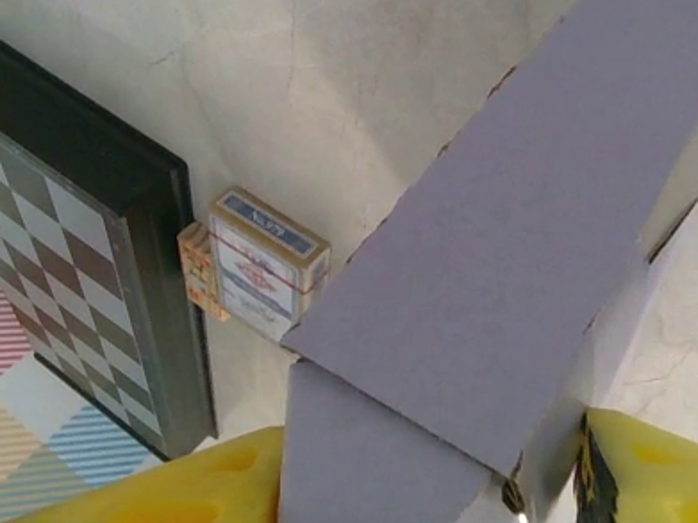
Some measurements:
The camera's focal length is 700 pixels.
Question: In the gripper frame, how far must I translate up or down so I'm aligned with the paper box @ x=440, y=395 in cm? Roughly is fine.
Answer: 2 centimeters up

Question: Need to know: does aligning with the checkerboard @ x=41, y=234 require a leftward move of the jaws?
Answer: yes

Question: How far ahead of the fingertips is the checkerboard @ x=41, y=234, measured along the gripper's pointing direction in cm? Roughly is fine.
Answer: 28 centimeters

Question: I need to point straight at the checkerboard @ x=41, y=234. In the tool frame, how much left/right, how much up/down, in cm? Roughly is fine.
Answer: 23 centimeters left / 13 centimeters down

